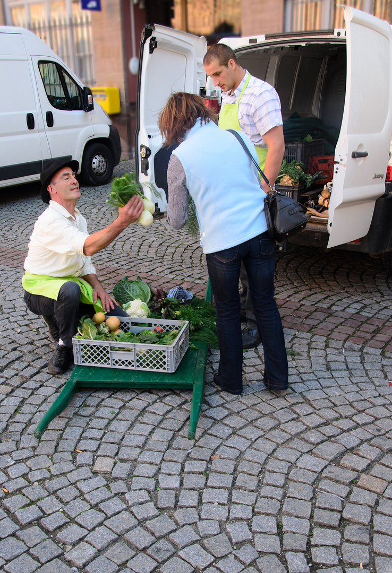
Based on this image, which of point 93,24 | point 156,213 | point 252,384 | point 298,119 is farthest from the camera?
point 93,24

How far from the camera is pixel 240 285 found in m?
5.36

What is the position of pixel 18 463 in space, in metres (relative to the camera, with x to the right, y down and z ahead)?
(-1.00, 1.00, 2.92)

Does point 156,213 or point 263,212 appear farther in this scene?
point 156,213

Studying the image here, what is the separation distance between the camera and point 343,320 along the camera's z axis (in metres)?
4.52

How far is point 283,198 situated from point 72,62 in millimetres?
19054

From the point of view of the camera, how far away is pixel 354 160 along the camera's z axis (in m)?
4.18

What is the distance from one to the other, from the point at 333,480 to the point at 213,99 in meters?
4.31

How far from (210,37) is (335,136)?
12.4 meters

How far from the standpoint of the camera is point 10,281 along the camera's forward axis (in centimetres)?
560

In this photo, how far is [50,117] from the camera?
8.57 m

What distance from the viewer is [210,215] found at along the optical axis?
3.01 m

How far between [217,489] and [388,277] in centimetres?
346

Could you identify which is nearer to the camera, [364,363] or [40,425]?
[40,425]

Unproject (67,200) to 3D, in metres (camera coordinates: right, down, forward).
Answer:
(-0.91, -0.61, 3.67)

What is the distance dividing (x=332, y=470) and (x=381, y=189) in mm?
2754

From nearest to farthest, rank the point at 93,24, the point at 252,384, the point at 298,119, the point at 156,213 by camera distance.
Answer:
the point at 252,384 < the point at 156,213 < the point at 298,119 < the point at 93,24

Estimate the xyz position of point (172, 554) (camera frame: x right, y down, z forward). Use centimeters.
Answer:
(-11, 121, 233)

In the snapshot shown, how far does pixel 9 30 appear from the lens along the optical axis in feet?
26.0

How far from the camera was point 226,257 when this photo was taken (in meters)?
3.04

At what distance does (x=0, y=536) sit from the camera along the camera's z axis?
246cm

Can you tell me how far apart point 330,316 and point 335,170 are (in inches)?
50.3

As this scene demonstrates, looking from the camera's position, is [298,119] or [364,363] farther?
[298,119]
